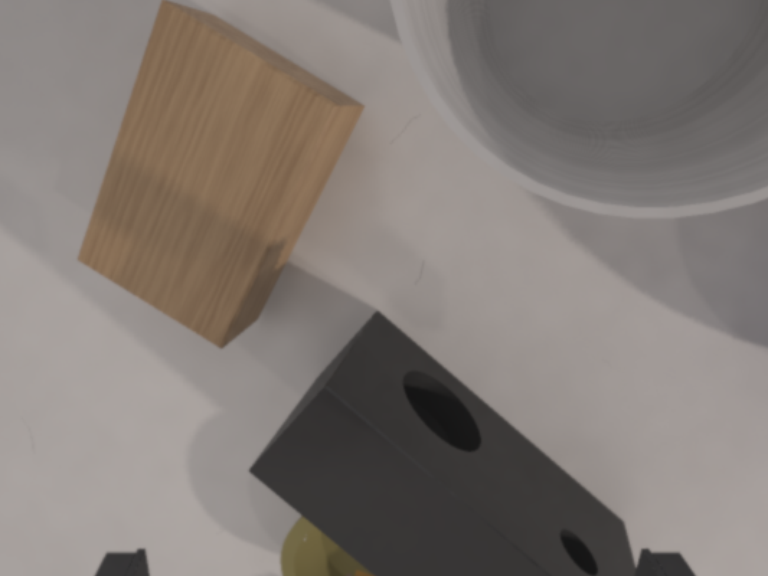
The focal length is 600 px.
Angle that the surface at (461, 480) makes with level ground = 90 deg
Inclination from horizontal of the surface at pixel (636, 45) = 0 deg
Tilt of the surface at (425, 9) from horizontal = 80 deg
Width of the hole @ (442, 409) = 0.03 metres
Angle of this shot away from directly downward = 20 deg
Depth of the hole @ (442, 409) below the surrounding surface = 0.01 metres
